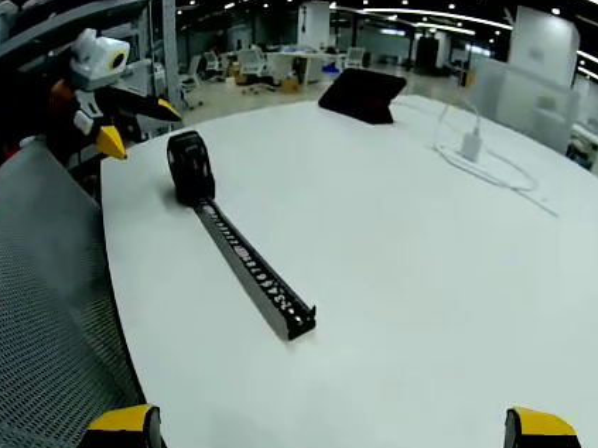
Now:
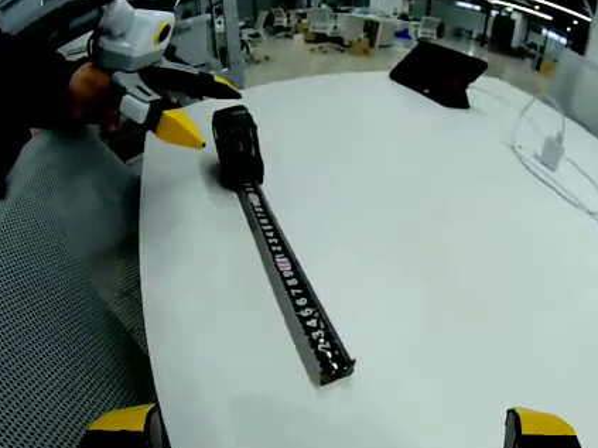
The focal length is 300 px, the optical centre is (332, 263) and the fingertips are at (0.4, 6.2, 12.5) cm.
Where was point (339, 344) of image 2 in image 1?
[301, 302]
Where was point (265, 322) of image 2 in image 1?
[236, 311]
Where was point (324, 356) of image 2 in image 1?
[289, 316]
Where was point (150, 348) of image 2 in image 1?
[130, 350]
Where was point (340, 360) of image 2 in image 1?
[302, 314]
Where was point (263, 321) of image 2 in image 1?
[234, 310]
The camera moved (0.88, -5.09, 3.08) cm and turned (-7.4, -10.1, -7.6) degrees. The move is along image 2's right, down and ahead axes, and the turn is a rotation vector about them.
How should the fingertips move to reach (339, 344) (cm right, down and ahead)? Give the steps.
In image 1: (301, 302)
Lens distortion: small
Without the rotation = (301, 302) rotated by (7.4, 10.1, 7.6) degrees = (352, 262)
Parallax in y = 262 - 344 = -82 px
Pixels from centre = 262 - 263 = -1 px
Depth = (focal length × move down - pixels from centre × move ahead) / parallax = (300 × (-5.09) - (-1) × 3.08) / (-82) = (-1527 - (-3.08)) / (-82) = -1523.92 / (-82) = 18.6 cm
Right of the camera ≈ 0.5 cm
Down from the camera ≈ 5.2 cm
Offset = (right, down, depth) - fingertips = (0.5, 5.2, 18.6) - (0.4, 6.2, 12.5) = (0.1, -1.0, 6.1) cm
Between the fingers? no
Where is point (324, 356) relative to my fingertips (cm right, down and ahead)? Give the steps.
In image 1: (289, 316)
Lens distortion: small
Without the rotation = (289, 316) rotated by (7.4, 10.1, 7.6) degrees = (338, 274)
Parallax in y = 274 - 356 = -82 px
Pixels from centre = 274 - 263 = 11 px
Depth = (focal length × move down - pixels from centre × move ahead) / parallax = (300 × (-5.09) - 11 × 3.08) / (-82) = (-1527 - 33.88) / (-82) = -1560.88 / (-82) = 19.0 cm
Right of the camera ≈ -0.5 cm
Down from the camera ≈ 6.1 cm
Offset = (right, down, depth) - fingertips = (-0.5, 6.1, 19.0) - (0.4, 6.2, 12.5) = (-0.9, -0.1, 6.5) cm
Between the fingers? no
